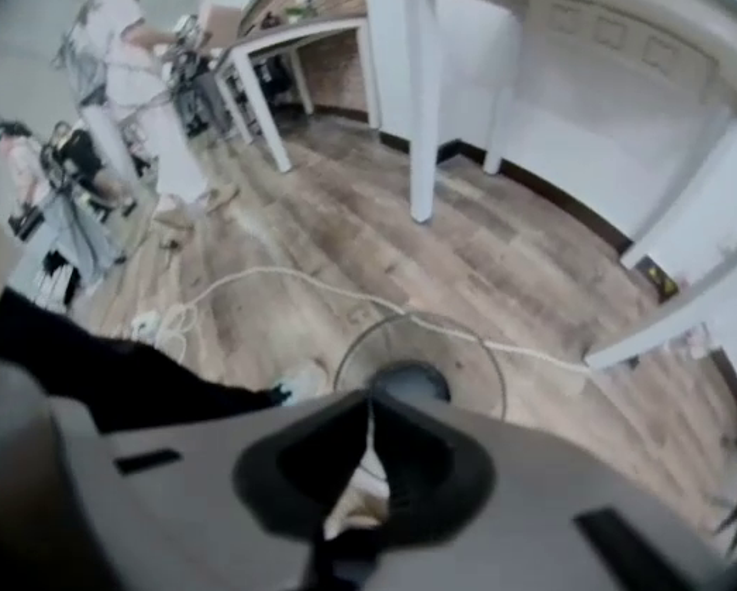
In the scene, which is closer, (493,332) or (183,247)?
(493,332)

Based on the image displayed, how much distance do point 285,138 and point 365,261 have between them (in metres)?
1.63

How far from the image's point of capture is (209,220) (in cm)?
106.5

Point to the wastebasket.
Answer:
(410, 382)

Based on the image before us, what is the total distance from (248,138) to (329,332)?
7.505 feet

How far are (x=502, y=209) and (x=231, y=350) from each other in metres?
1.14

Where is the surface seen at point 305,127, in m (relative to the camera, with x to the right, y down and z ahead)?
(-0.579, -1.524, 1.568)

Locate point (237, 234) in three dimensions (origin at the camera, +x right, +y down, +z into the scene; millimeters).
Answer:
(-651, -297, 927)

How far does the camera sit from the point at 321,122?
5.136ft

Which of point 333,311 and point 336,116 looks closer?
point 333,311

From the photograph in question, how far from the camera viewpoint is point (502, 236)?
0.68 m

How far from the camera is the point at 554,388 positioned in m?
0.43

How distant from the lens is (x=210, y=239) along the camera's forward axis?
962 mm

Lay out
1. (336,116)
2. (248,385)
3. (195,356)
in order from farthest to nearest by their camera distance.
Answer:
1. (336,116)
2. (195,356)
3. (248,385)

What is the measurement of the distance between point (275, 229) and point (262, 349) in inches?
21.58

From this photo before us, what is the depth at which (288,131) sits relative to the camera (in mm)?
1599

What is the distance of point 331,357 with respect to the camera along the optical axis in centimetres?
57.9

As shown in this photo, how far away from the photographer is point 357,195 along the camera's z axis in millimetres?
903
